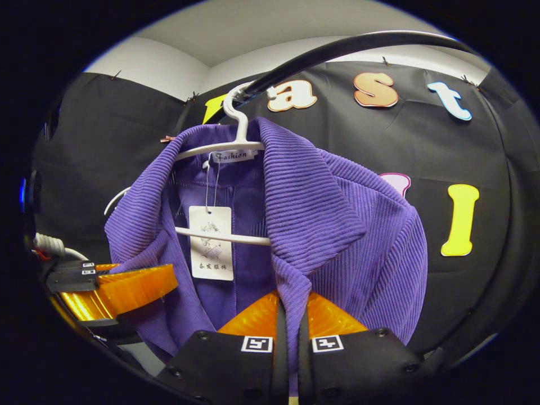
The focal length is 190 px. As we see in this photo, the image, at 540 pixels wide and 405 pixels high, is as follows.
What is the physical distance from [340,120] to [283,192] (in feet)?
1.997

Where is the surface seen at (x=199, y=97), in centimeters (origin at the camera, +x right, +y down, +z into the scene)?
(-48.3, -77.2, 92.5)

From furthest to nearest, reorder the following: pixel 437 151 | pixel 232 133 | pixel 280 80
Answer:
pixel 437 151, pixel 232 133, pixel 280 80

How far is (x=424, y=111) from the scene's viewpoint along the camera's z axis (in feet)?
1.337

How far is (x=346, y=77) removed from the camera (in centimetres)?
55.0

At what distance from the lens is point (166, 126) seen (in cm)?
87.7

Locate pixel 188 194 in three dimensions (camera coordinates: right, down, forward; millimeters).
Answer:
(-88, -10, 181)

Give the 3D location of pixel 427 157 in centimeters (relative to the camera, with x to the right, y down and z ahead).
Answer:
(52.8, -18.1, 41.8)

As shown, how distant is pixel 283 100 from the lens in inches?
26.05

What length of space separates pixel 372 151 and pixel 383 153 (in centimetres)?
4.0

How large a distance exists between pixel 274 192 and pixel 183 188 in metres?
0.120

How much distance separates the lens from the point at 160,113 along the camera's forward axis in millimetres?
828

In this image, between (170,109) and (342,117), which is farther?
(170,109)

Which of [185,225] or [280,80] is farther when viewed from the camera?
[185,225]

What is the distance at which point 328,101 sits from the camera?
1.902 feet

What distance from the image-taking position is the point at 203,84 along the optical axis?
156.6 centimetres

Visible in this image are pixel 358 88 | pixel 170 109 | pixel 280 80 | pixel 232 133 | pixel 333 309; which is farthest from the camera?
pixel 170 109

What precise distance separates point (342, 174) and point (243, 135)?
3.86 inches

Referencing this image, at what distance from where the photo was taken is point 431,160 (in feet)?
1.347

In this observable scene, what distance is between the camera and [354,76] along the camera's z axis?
533mm

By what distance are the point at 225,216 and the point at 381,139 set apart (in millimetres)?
591

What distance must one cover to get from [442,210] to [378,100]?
510 millimetres

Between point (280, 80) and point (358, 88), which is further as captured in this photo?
point (358, 88)
